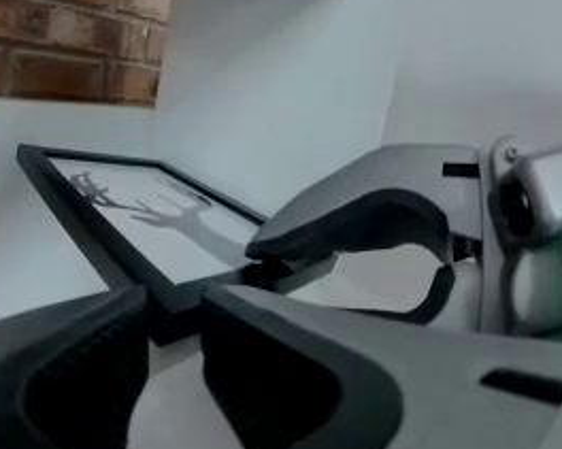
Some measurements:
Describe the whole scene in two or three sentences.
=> A dark-framed picture with a grey silhouette-like design on a pale background sits at an angle among plain white surfaces. A grey and black robotic gripper reaches in from the right to the frame's near end, while the jaws of another gripper fill the bottom of the view. A patch of reddish-brown brick is visible in the upper left corner.
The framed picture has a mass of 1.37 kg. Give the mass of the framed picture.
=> 1.37 kg
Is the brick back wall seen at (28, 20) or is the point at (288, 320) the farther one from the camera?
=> brick back wall seen at (28, 20)
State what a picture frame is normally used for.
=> Displaying and protecting a picture
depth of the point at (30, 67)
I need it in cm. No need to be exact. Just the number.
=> 27
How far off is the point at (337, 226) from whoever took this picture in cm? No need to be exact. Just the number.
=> 15
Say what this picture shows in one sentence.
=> A second grey and black gripper is at the edge of a dark-framed picture, seen past the jaws of the camera's own gripper.
